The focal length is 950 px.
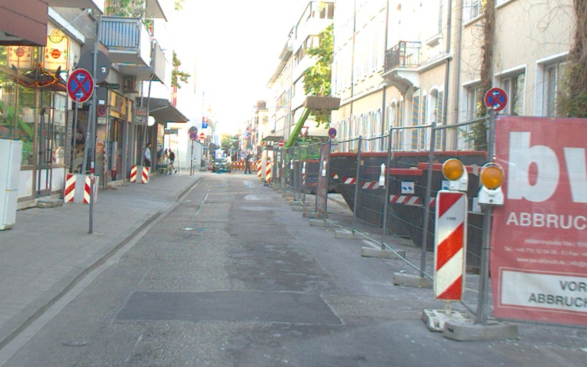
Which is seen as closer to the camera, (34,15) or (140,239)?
(34,15)

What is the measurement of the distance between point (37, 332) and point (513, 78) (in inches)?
746

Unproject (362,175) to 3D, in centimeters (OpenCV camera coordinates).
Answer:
(158, -18, 2192)

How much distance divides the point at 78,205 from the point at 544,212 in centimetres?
1870

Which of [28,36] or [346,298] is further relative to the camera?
[28,36]

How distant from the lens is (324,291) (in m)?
12.0

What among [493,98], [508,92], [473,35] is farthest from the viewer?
[473,35]

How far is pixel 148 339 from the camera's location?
28.4ft

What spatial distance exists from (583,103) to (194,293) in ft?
35.4

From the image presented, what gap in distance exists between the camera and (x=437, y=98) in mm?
34158

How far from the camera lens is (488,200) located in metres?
8.71

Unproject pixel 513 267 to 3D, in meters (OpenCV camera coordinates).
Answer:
(2.00, 0.73, 8.79)

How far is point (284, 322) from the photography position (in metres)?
9.58

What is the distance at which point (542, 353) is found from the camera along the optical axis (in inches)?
338

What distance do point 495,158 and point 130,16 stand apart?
78.7 feet

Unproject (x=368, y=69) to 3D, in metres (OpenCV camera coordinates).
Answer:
(3.86, -5.64, 49.33)

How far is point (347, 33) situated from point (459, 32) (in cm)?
2880

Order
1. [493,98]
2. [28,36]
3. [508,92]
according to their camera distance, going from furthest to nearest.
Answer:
[508,92], [493,98], [28,36]

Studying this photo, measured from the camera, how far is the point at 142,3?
3469 cm

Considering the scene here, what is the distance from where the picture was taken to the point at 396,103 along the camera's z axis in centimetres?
4018

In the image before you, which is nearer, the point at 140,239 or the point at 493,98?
the point at 140,239

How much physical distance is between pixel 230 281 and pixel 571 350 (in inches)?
199

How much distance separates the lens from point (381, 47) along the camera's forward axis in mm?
46359
